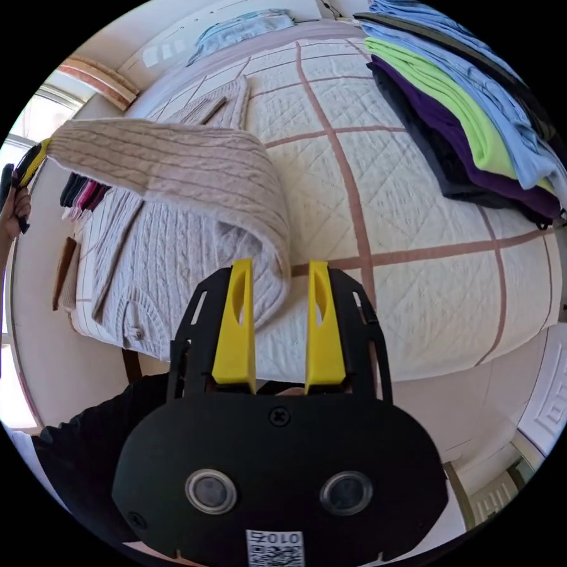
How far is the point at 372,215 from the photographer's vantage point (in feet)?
0.523

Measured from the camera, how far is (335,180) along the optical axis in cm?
17.4

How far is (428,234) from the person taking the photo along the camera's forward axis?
14.2cm

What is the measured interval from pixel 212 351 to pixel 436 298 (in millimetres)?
195

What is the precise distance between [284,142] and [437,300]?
269 millimetres

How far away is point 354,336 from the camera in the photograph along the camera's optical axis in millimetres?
72

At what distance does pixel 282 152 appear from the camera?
0.199m

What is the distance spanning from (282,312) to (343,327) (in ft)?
0.365

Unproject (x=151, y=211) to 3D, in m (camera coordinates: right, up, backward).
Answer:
(-0.242, 0.132, -0.254)

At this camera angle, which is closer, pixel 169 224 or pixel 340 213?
pixel 340 213

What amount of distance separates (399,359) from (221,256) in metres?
0.229

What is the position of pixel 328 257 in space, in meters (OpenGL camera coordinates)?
(0.045, 0.026, -0.172)

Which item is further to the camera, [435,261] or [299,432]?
[435,261]

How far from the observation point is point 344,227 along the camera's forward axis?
0.168 metres

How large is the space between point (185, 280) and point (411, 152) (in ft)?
1.124

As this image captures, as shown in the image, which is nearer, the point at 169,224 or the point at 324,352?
the point at 324,352

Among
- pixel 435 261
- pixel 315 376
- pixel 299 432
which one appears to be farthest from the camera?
pixel 435 261

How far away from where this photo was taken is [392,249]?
15.3 cm

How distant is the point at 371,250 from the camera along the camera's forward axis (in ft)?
0.521

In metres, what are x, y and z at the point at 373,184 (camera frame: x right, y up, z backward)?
(0.099, 0.109, -0.161)

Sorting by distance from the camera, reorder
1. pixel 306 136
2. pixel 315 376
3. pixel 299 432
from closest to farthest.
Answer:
pixel 299 432
pixel 315 376
pixel 306 136

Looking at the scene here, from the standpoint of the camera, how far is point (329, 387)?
6.0cm

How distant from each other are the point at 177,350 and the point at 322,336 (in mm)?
65
